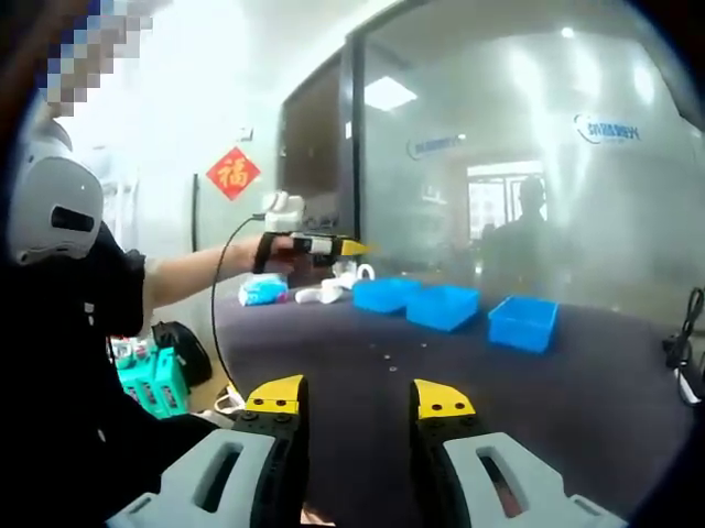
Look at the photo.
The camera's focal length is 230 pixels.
Range to the surface at (561, 330)? Tell me briefly. Approximately 0.34 m.
Depth reading at the surface at (358, 180)? Tell me briefly. The depth is 1.04 m.
What's the distance to the surface at (522, 160) from the camera position? Tell me briefly. 0.53 m from the camera.
Please tell me the depth of the surface at (238, 186) as seen from the camera. Tell me briefly. The camera is 1.52 m from the surface at (238, 186).
Say whether the surface at (214, 231) sits closer to the lens than the surface at (430, 429) does. No
How far would I have to move to get from the surface at (358, 180) to the surface at (214, 231) in a straight line? Tell me briefly. Straight line: 1.18 m.
